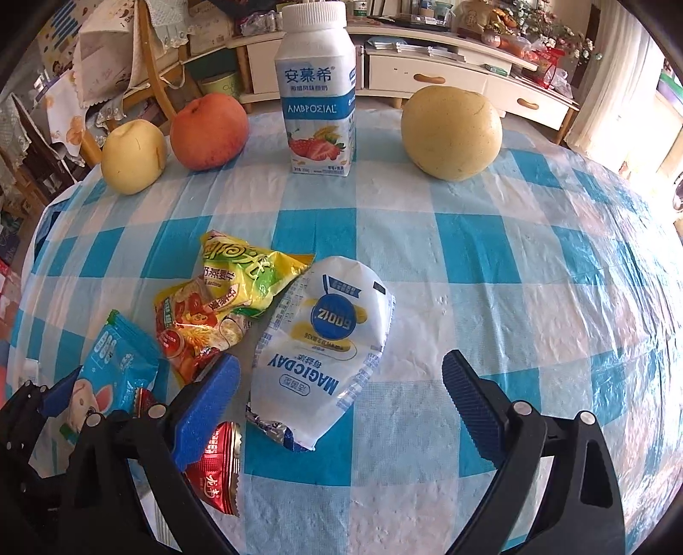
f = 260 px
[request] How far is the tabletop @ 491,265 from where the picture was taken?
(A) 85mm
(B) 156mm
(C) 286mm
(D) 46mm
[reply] B
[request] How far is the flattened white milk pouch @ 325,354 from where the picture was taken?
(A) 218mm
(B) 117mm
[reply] B
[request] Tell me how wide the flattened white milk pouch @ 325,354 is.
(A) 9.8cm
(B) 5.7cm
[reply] B
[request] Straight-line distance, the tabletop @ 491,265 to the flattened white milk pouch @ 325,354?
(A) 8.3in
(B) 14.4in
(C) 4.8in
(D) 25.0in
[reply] C
